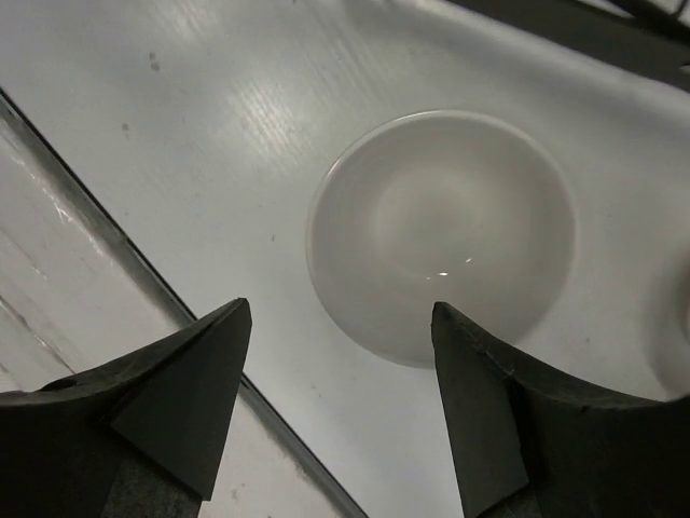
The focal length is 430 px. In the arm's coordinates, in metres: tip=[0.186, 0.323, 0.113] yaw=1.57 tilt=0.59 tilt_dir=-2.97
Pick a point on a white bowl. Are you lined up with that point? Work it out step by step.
White bowl: at (446, 207)
Where the gripper would land: (366, 239)
Error right in the image ≈ 0.044 m
Error up in the image ≈ 0.020 m
Image right, in the arm's axes = (cos(yaw), sin(yaw)) = (cos(1.57), sin(1.57)) = (0.001, 1.000)
Image up, in the arm's axes = (-sin(yaw), cos(yaw)) = (-1.000, 0.001)
Move = error right · image right + error up · image up = 0.044 · (0.001, 1.000) + 0.020 · (-1.000, 0.001) = (-0.020, 0.044) m
New position = tip + move = (0.186, 0.323) + (-0.020, 0.044) = (0.166, 0.367) m
Distance to move = √((-0.020)² + 0.044²) = 0.048 m
Lined up (within 0.02 m)? 0.048 ≥ 0.02, so no
